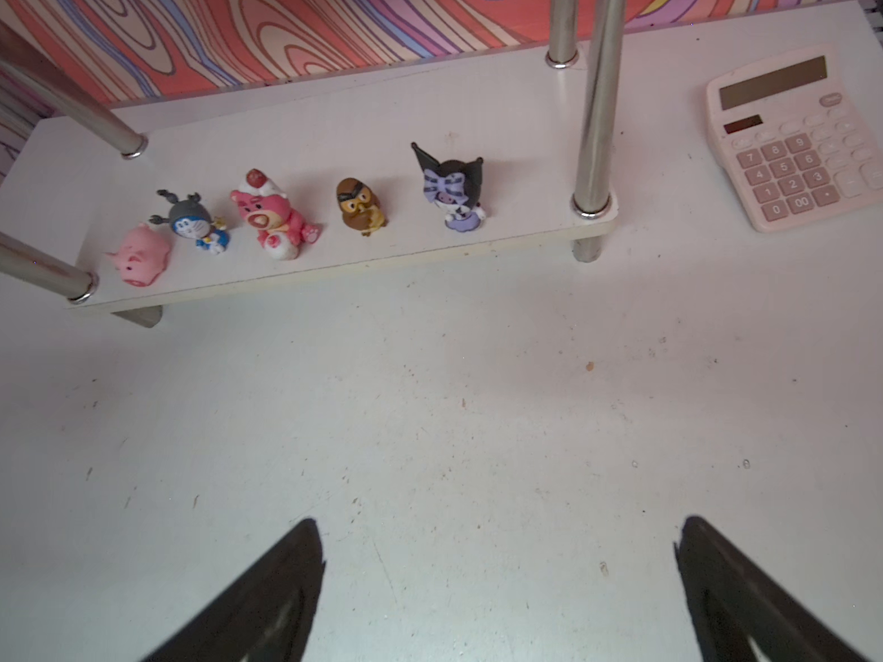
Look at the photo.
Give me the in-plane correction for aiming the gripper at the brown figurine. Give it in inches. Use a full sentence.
Depth aside, aligning with the brown figurine needs a move of 4.3 in to the left and 1.3 in up.
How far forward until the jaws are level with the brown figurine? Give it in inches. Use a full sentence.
Counting only the direction the gripper points, the brown figurine is ahead of the jaw tips by 9.3 in.
